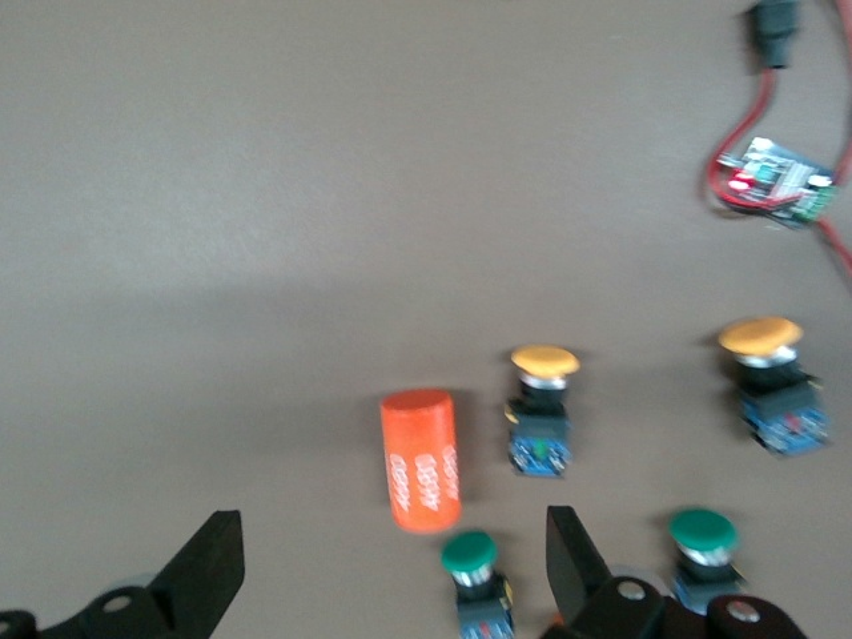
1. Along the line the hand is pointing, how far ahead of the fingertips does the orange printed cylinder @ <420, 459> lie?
around 6.0 inches
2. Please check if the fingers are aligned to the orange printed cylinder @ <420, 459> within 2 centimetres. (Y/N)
N
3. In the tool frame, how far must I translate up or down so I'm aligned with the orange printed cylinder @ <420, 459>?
1.4 inches down
